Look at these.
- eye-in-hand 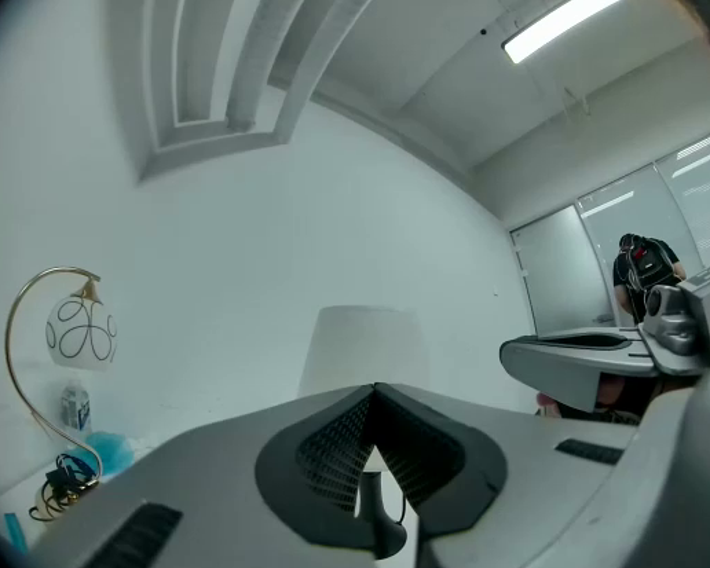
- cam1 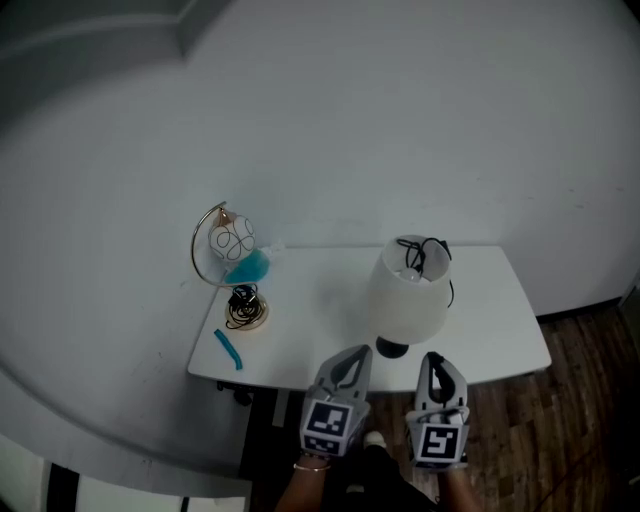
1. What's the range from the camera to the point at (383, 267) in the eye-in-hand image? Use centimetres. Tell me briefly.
That's 91.4 cm.
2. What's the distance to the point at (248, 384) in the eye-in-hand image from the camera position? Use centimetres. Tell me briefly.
The depth is 54.4 cm.
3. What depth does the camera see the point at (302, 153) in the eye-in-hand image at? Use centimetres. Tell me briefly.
That's 88.1 cm.
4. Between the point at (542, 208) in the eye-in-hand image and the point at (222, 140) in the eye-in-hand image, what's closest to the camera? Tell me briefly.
That's the point at (222, 140) in the eye-in-hand image.
